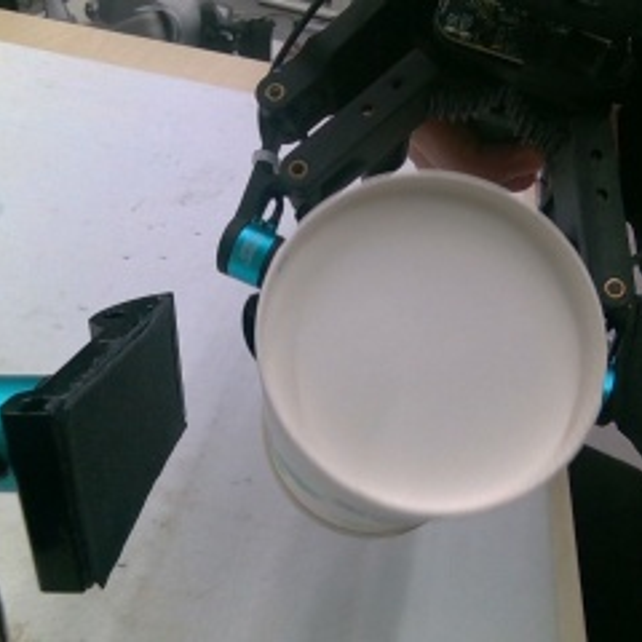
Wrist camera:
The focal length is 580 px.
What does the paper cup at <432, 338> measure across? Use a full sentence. The paper cup at <432, 338> is approximately 2.1 inches in width.
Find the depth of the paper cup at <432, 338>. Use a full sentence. Along the camera's viewing axis, the paper cup at <432, 338> is 3.6 inches out.
